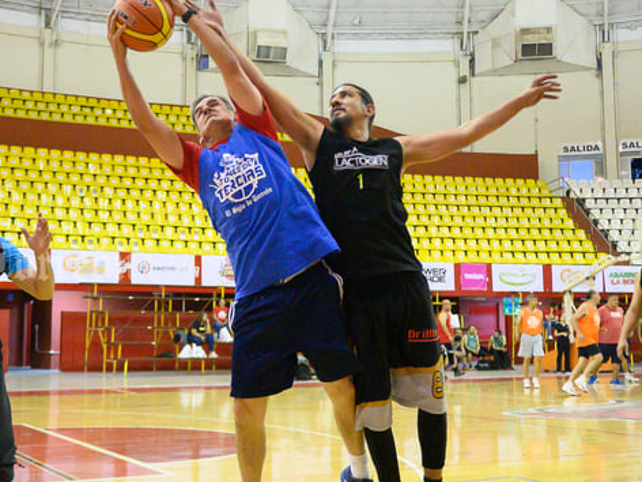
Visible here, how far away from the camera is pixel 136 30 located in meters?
3.75

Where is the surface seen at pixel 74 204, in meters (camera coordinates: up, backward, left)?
(0.90, -20.05, 6.16)

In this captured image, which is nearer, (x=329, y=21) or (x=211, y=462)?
(x=211, y=462)

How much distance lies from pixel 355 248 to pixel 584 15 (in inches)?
1092

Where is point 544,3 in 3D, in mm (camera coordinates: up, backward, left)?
(7875, -27176, -7405)

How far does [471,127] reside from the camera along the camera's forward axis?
412 cm

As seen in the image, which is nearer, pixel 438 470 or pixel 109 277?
pixel 438 470

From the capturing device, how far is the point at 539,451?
761 centimetres

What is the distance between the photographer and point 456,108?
96.7ft

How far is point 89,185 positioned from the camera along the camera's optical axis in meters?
21.1

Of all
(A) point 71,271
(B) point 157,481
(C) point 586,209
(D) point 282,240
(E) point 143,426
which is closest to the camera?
(D) point 282,240

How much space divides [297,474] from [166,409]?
5459 millimetres

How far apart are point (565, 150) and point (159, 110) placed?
1443 cm

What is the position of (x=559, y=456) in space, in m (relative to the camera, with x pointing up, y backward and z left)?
(-1.90, -7.29, -2.10)

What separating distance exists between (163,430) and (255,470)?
226 inches

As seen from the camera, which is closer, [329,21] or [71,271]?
[71,271]

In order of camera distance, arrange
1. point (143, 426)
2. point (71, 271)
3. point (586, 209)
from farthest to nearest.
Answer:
point (586, 209), point (71, 271), point (143, 426)

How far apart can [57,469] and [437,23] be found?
25208mm

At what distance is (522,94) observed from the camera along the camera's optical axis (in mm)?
4196

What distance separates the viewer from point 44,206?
19.7 metres

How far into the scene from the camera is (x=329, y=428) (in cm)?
933

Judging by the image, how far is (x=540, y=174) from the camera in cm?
2951

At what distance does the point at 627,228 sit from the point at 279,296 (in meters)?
24.8
